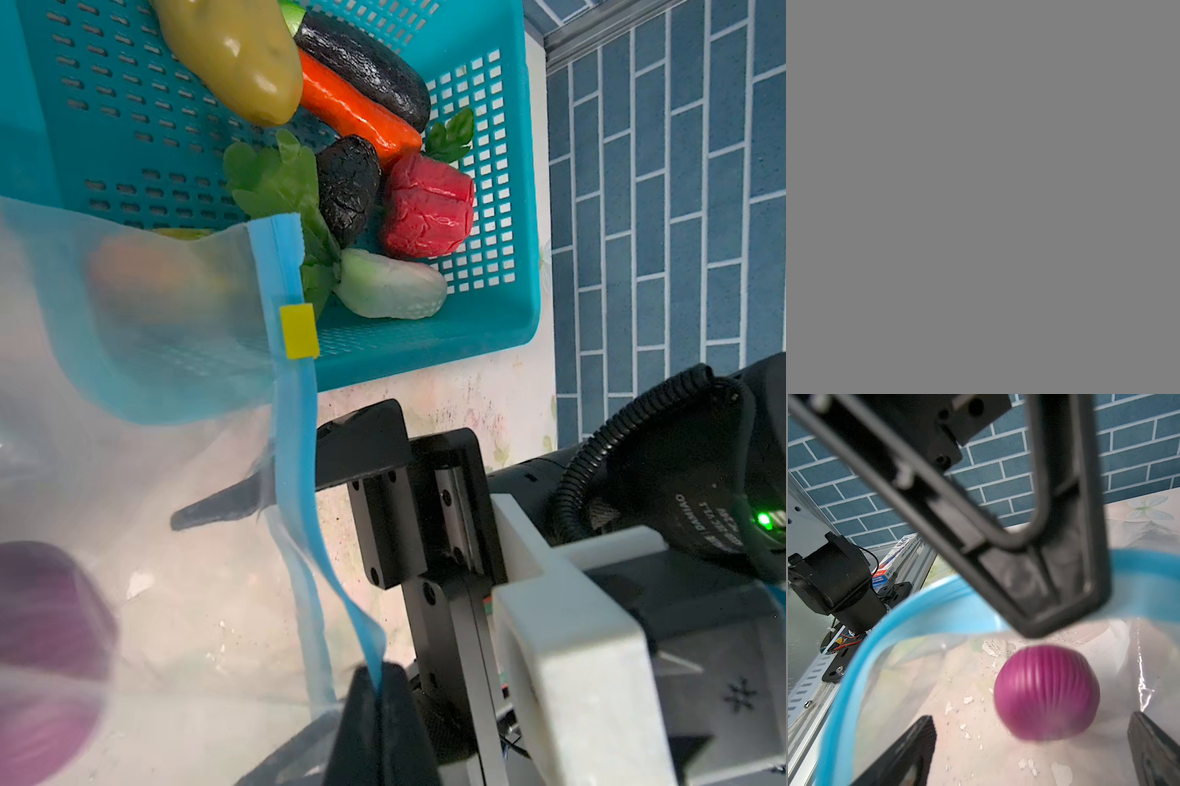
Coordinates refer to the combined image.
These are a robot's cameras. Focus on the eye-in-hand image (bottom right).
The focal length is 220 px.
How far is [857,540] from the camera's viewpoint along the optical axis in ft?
2.368

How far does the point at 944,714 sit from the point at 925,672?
71 mm

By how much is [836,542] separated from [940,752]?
279 millimetres

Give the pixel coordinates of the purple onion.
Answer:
[1044, 696]

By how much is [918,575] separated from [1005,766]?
15.65 inches

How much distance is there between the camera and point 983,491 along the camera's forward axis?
565 mm

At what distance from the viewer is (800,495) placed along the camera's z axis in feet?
2.137

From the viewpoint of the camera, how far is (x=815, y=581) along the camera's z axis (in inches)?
12.67

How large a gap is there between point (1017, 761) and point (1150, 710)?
0.136m

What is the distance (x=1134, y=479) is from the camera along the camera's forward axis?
48.9 cm

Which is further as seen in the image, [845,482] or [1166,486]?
[845,482]

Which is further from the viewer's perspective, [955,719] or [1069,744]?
[955,719]

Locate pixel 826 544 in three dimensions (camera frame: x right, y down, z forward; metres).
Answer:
(-0.197, -0.055, 0.336)

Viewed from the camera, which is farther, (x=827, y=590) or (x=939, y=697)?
(x=827, y=590)

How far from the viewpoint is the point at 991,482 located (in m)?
0.549

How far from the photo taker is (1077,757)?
18.2cm

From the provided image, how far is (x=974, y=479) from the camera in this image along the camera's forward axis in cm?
55.3

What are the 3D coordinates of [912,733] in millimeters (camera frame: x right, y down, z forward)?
(-25, 49, 85)
